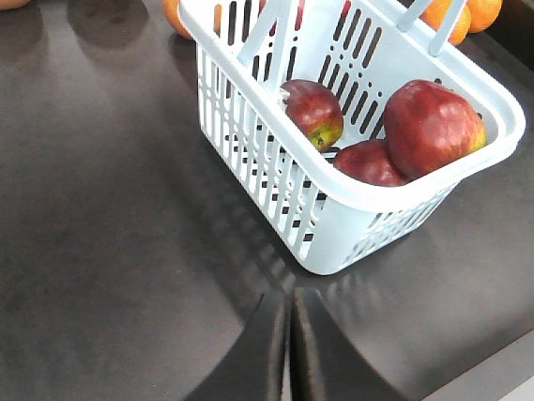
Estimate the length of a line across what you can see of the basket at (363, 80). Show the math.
True size ~ 23.2 cm
Edge pixels: (220, 156), (445, 37)
Size in pixels = sqrt((445 - 220)**2 + (156 - 37)**2) = 255 px
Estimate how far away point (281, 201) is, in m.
0.392
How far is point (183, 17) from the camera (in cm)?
39.2
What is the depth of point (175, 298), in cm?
39.3
